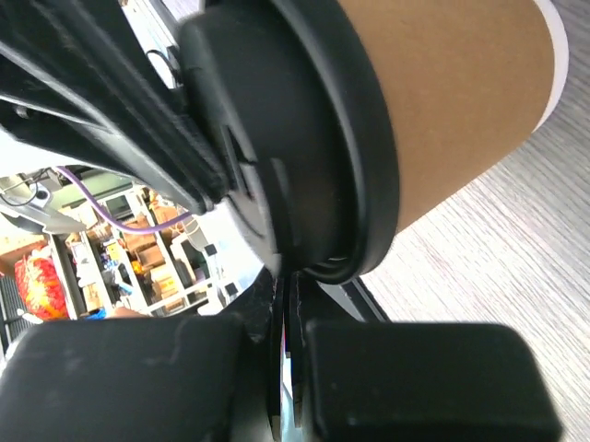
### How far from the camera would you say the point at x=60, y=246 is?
around 363.4 cm

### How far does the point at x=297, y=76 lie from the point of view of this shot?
around 7.0 cm

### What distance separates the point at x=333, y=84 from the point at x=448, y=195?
around 5.6 cm

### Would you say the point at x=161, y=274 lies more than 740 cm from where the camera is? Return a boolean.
false

